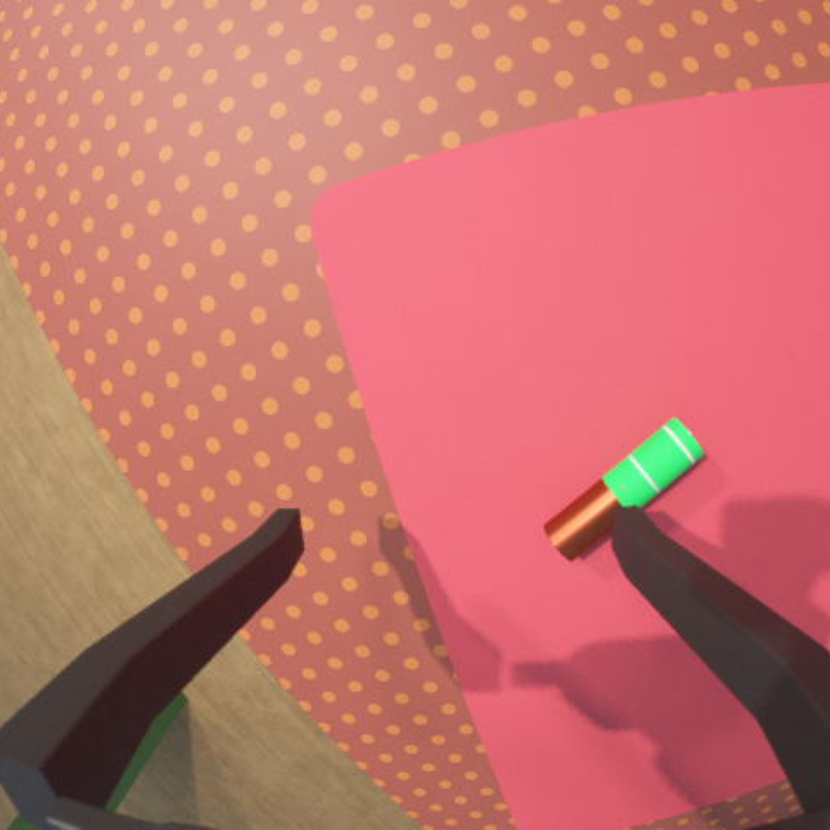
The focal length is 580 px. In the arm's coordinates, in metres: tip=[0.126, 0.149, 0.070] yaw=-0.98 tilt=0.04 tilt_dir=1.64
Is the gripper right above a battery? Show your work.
Battery: at (623, 488)
Spot straight below the gripper: (463, 476)
Gap right in the picture ≈ 0.059 m
Gap up in the picture ≈ 0.001 m
Picture right, in the arm's axes = (cos(yaw), sin(yaw)) = (cos(-0.98), sin(-0.98)) = (0.557, -0.830)
Picture up, in the arm's axes = (-sin(yaw), cos(yaw)) = (0.830, 0.557)
Move = gap right × picture right + gap up × picture up = 0.059 × (0.557, -0.830) + 0.001 × (0.830, 0.557) = (0.034, -0.048) m
Goal = tip + move = (0.126, 0.149) + (0.034, -0.048) = (0.160, 0.101) m
Distance to move = √(0.034² + (-0.048)²) = 0.059 m
Lined up (within 0.02 m)? 0.059 ≥ 0.02, so no
